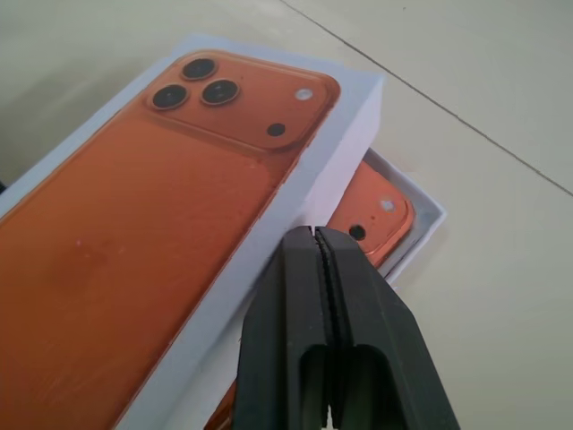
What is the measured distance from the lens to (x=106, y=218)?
0.342 feet

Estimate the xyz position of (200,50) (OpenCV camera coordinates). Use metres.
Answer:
(-0.035, -0.070, 0.150)

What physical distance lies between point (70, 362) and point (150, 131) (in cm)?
7.7

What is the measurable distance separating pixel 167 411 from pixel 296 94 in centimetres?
10.2

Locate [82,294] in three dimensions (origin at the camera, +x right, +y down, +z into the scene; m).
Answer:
(-0.052, 0.021, 0.092)

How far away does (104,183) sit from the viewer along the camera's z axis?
113 millimetres

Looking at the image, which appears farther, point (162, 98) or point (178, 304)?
point (162, 98)

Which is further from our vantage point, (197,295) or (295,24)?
(295,24)

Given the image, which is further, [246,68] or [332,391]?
[246,68]

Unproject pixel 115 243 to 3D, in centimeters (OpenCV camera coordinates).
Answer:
(-4.7, 0.8, 9.9)

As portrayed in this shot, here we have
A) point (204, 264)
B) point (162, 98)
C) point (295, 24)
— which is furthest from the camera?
point (295, 24)

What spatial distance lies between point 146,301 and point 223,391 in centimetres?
3.0

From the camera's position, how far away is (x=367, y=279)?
69 mm

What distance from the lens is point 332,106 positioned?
118 millimetres

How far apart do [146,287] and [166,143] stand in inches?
2.04

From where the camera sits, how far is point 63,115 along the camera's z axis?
0.20 metres

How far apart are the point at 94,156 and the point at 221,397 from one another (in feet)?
0.29

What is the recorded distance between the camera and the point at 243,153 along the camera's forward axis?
4.35 inches

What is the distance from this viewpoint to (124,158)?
118mm

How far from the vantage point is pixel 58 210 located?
0.11 m

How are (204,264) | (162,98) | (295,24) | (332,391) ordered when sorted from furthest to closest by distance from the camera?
1. (295,24)
2. (162,98)
3. (204,264)
4. (332,391)

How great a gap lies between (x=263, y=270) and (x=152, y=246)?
3.2 centimetres

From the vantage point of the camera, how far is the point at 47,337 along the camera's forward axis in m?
0.09
